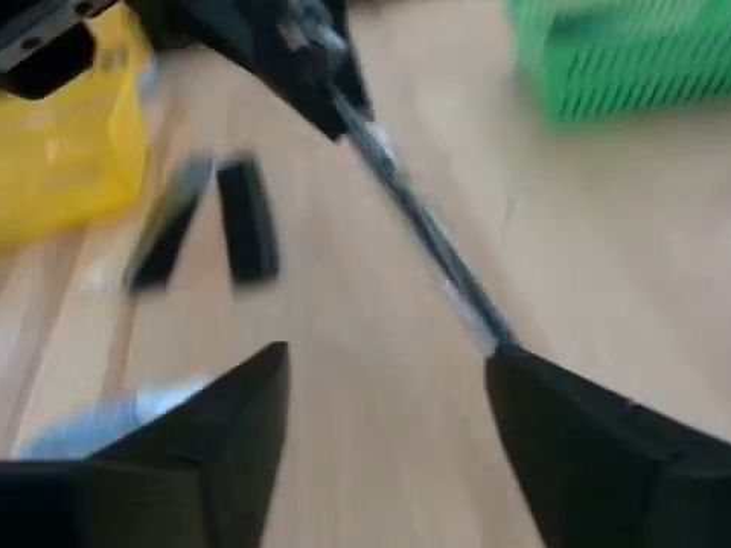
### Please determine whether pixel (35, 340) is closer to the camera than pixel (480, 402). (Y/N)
N

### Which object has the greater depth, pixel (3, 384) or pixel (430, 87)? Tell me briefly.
Pixel (430, 87) is the more distant one.

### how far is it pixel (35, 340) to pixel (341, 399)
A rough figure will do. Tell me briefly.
Around 17 centimeters, point to point.

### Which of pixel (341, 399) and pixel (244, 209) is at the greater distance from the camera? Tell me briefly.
Pixel (244, 209) is the more distant one.

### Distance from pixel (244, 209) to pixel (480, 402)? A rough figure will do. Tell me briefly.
Close to 18 centimeters.

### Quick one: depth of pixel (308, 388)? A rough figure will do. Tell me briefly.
Around 21 centimeters.

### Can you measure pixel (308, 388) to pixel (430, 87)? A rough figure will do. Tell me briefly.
It comes to 26 centimeters.

